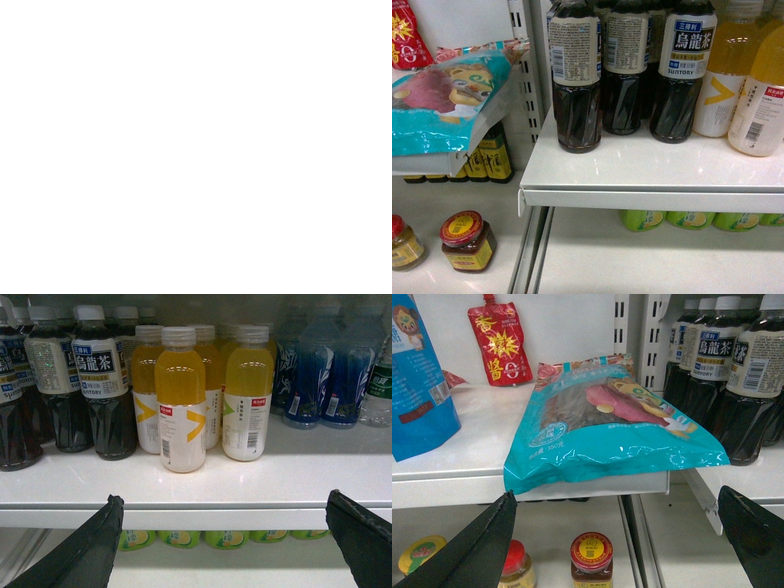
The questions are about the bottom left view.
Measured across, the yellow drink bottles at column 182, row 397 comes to 0.060 m.
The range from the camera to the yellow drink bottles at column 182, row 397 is 0.290 m.
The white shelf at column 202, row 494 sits 0.311 m from the camera.
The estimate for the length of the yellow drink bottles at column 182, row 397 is 0.182 m.
